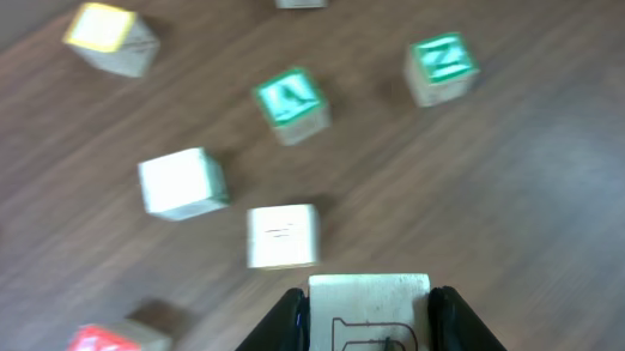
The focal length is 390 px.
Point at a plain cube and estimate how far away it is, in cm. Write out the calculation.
Position in the image: (281, 224)
Edge pixels: (283, 206), (283, 267)
Span in pixels = 267 - 206 = 61 px
True span ≈ 3.1 cm
Distance from the camera = focal length * true span / span in pixels = 390 * 3.1 / 61 = 19.8 cm
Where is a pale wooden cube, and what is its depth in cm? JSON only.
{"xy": [109, 36], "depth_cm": 22.8}
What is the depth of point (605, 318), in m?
0.216
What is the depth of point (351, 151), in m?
0.242
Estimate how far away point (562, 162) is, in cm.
24.2
